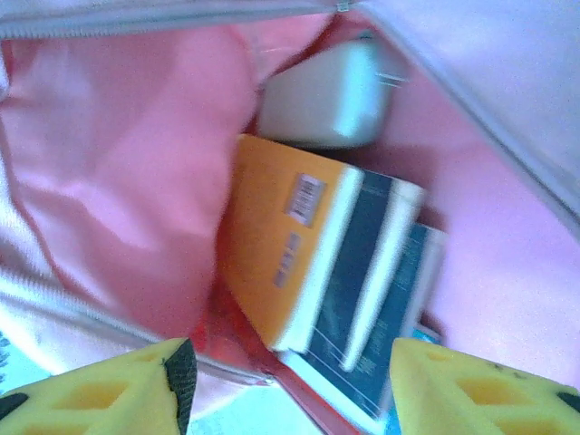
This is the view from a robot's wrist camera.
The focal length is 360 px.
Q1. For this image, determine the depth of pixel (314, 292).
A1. roughly 25.8 centimeters

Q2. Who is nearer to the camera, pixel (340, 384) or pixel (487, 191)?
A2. pixel (487, 191)

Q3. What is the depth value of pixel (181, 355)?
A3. roughly 8.4 centimeters

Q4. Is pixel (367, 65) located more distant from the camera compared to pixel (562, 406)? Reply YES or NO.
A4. YES

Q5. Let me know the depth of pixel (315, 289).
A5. roughly 25.7 centimeters

